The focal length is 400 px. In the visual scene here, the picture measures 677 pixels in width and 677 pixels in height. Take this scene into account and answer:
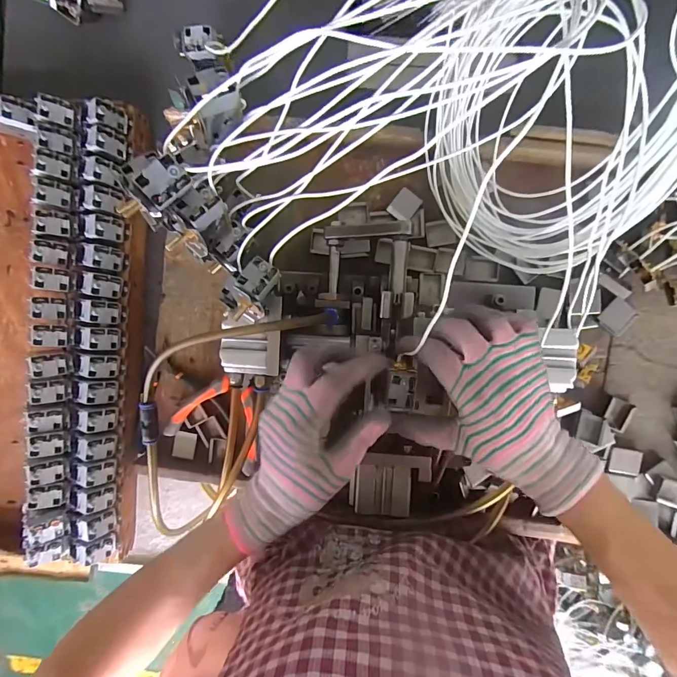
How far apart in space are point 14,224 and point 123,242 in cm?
17.1

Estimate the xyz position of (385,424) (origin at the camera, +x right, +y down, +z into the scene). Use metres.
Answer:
(0.035, 0.064, 0.298)

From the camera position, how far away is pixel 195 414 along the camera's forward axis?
461 mm

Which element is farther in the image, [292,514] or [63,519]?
[63,519]

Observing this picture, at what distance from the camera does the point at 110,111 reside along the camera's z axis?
40.9 centimetres

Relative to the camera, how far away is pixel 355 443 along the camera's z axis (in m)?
0.294

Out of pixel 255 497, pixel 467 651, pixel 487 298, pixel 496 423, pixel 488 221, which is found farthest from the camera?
pixel 487 298

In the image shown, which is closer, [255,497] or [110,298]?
[255,497]

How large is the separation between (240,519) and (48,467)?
9.56 inches

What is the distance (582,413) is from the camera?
1.359 feet

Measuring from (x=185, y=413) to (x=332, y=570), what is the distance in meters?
0.236

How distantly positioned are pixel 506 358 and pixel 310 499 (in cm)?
18.0

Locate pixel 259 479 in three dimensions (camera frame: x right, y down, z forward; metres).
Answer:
(-0.064, 0.113, 0.321)

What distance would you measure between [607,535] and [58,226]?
55.5 cm

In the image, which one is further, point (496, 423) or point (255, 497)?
point (255, 497)

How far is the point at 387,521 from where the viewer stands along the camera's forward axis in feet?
1.273

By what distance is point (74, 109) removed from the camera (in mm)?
416

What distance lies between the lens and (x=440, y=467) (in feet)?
1.306

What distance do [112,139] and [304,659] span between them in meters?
0.477

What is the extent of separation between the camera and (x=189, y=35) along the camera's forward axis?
40.0 cm

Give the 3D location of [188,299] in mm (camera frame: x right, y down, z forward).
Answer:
(-172, -45, 460)

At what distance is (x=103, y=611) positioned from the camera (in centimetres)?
31.7

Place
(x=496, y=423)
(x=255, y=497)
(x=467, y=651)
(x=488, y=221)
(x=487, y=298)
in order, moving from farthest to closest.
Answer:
(x=487, y=298) > (x=488, y=221) > (x=255, y=497) > (x=496, y=423) > (x=467, y=651)
